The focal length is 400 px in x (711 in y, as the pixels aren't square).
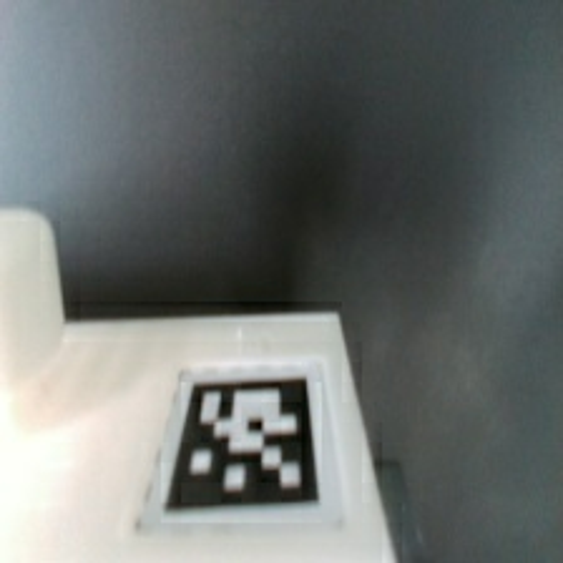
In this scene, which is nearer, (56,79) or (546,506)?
(56,79)

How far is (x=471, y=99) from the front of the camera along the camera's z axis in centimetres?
10.2

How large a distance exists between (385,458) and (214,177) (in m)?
0.069

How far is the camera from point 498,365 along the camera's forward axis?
11.6cm

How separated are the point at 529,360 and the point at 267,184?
8.1 cm

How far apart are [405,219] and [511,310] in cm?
3.5

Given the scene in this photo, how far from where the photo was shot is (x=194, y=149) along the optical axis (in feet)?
0.342

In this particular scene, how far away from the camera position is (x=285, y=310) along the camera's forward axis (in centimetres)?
11.3

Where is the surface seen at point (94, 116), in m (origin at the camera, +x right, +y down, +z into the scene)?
(-0.049, -0.023, 0.103)

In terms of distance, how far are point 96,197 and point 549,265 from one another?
0.407 ft

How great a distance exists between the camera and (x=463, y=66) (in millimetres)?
101

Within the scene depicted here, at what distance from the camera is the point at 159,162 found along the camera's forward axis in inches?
4.13

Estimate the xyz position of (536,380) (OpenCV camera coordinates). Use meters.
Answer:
(0.074, 0.017, 0.117)

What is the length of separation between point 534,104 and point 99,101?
11.2cm

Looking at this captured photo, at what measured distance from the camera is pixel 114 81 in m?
0.101

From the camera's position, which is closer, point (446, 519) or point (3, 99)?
point (3, 99)

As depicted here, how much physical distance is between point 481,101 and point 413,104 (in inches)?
0.68

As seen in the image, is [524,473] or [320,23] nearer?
[320,23]

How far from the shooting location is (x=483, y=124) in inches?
4.08

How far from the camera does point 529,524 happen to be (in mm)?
126

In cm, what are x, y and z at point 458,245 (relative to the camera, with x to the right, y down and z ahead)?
(4.8, -0.5, 10.9)
